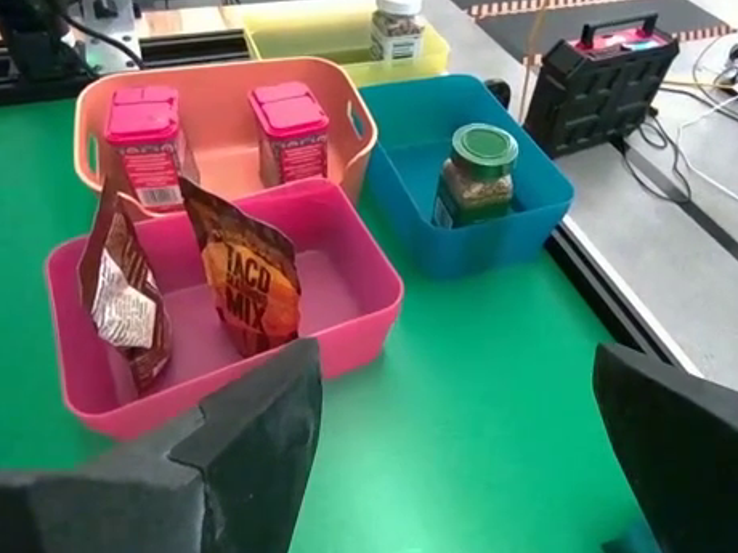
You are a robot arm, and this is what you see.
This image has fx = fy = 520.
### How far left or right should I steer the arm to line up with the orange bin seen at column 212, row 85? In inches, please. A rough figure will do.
Left by 7 inches

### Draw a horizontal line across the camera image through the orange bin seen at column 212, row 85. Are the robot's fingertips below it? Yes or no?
Yes

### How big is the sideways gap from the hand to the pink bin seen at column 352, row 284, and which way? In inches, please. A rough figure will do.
Left by 2 inches

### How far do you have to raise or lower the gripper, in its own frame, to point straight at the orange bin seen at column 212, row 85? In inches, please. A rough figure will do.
Up by 2 inches

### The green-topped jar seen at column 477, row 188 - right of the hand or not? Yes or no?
Yes

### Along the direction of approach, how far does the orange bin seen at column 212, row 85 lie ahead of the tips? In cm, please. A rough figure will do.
~37 centimetres

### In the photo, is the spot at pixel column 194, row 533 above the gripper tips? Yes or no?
No

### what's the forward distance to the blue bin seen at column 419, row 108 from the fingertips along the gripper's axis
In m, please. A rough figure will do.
~0.43 metres

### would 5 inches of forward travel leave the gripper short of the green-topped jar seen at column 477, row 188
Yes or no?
Yes

